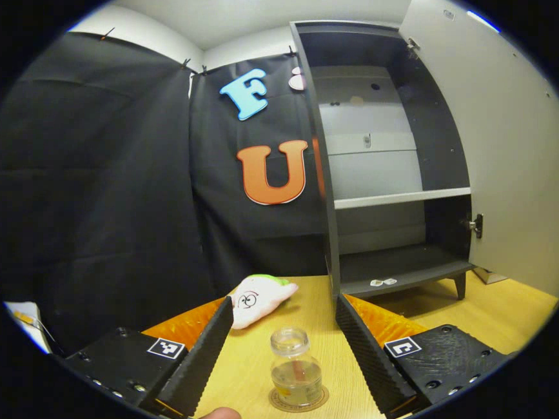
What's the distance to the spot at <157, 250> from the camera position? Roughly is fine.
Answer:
69 cm
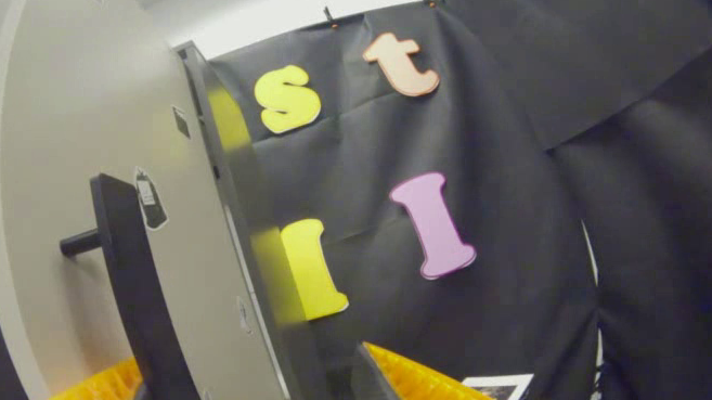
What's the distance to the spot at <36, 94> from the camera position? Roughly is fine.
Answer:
10 cm
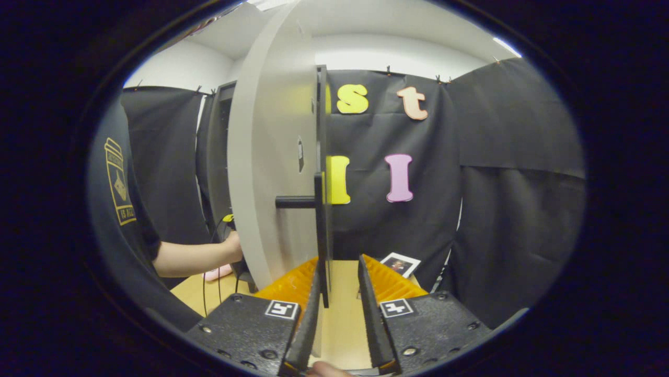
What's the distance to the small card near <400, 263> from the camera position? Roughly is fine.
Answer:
48 cm
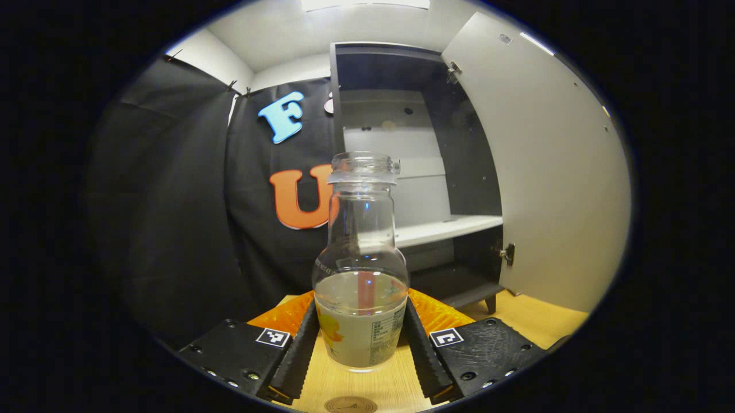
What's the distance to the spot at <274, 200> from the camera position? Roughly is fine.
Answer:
70 cm
